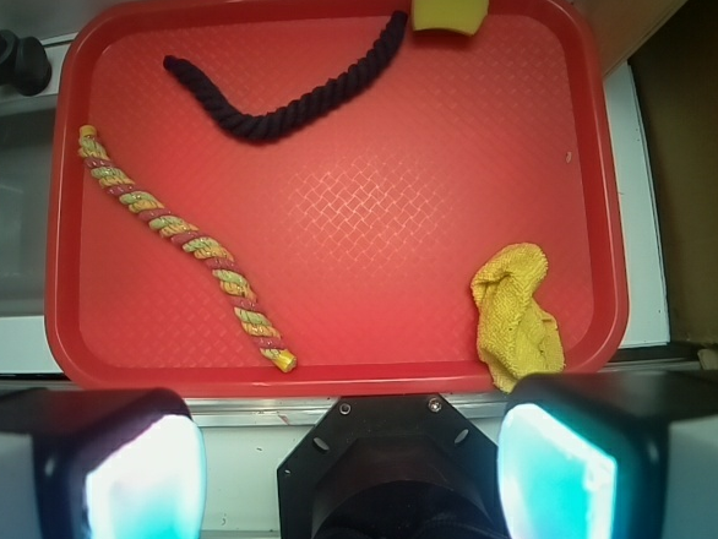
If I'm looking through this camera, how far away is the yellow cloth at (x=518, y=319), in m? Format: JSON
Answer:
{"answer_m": 0.284}
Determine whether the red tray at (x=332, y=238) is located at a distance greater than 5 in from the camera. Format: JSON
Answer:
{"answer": true}
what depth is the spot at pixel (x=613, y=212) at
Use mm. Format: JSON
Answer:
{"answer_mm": 308}
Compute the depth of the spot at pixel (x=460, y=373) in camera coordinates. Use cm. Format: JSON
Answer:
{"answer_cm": 29.2}
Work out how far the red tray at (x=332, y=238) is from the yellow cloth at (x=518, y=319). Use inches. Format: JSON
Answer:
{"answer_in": 5.8}
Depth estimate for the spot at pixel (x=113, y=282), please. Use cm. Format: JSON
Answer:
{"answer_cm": 30.5}
